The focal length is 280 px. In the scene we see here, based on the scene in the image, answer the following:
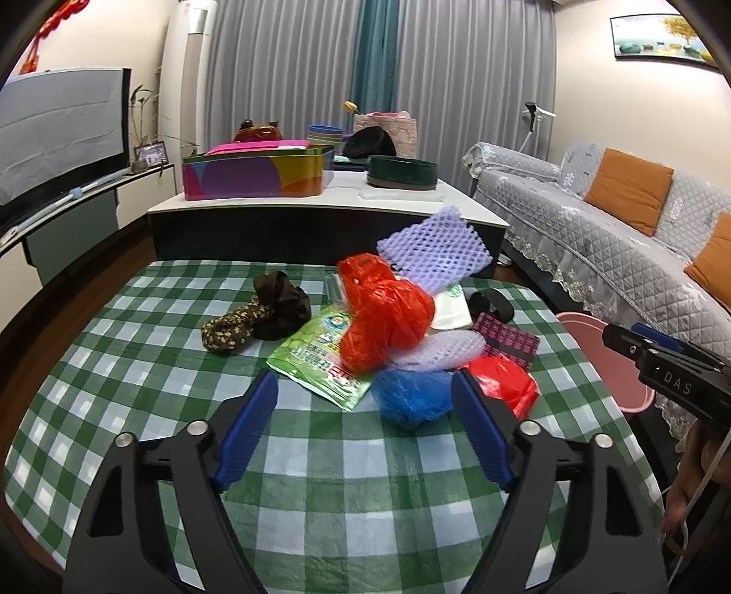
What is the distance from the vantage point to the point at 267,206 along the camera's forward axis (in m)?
0.363

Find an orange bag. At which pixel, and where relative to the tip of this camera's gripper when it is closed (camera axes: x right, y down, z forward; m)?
(384,315), offset (0.014, -0.021, 0.082)

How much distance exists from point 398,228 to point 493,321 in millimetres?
186

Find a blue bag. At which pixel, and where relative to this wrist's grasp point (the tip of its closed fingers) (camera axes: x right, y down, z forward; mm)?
(414, 395), offset (32, 31, 48)

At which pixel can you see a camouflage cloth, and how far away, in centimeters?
[231, 326], 25.4 centimeters

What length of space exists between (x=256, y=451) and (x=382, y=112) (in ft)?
7.159

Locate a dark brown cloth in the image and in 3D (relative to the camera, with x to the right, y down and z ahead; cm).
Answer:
[283, 304], at (-8.1, 0.6, 27.2)

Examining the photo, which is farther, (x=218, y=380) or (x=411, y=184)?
(x=411, y=184)

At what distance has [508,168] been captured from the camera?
150.8cm

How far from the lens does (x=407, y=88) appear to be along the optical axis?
1692 mm

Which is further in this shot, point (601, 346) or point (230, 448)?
point (601, 346)

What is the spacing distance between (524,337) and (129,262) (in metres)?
1.593

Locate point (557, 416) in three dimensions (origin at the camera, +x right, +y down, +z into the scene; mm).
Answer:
(189, 117, 212)

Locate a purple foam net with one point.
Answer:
(434, 249)

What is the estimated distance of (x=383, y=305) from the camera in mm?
211

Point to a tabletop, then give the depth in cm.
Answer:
(137,366), 21.8 cm

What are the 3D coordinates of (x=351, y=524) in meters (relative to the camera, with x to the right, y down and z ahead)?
(-0.009, 0.147, 0.139)

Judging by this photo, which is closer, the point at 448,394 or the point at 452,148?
the point at 448,394

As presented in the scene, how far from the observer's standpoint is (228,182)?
0.373 meters

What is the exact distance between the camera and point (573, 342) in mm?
307

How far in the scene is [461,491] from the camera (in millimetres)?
160

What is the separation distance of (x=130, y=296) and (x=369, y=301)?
0.370m

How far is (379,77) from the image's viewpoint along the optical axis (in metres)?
1.587
